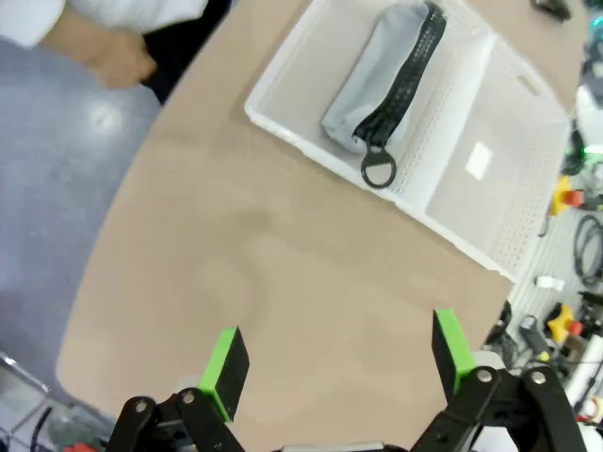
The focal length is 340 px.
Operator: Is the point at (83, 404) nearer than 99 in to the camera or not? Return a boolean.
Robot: True
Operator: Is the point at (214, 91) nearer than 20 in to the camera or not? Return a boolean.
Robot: True
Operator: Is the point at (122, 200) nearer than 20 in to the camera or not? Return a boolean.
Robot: True
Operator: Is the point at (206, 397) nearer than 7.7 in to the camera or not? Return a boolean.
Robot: True
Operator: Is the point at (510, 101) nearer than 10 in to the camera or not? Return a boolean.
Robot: False
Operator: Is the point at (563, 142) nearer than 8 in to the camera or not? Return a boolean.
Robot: False
